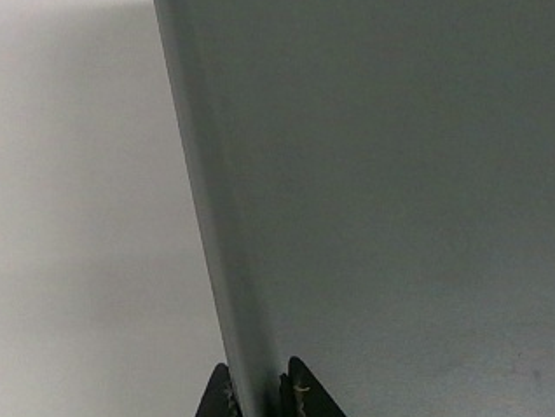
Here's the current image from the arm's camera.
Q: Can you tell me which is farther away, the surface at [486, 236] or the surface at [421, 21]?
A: The surface at [421, 21].
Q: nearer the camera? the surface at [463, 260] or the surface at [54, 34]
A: The surface at [463, 260].
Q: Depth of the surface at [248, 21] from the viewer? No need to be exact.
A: 14 centimeters.
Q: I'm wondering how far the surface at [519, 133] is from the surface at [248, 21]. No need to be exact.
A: 6 centimeters.
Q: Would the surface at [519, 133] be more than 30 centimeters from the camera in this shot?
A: No.
